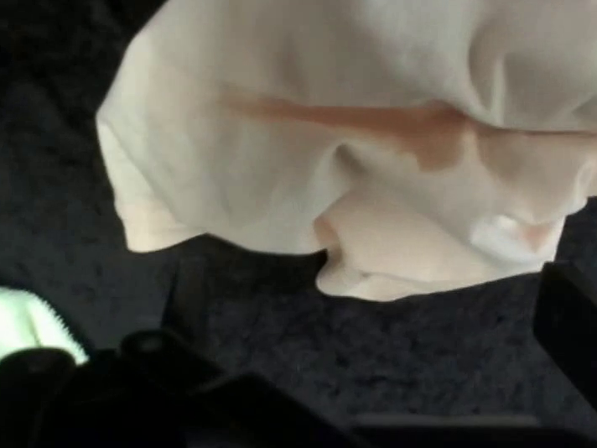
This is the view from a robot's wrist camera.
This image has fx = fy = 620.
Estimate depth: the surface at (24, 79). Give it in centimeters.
That's 25.1 cm.
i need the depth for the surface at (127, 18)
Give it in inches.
Approximately 9.9 in.
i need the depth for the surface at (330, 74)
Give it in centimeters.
About 20.8 cm from the camera.
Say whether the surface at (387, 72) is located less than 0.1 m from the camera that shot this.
No.
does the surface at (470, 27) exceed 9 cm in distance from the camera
Yes.
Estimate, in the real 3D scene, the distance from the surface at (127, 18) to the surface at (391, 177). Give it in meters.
Roughly 0.129 m in a straight line.
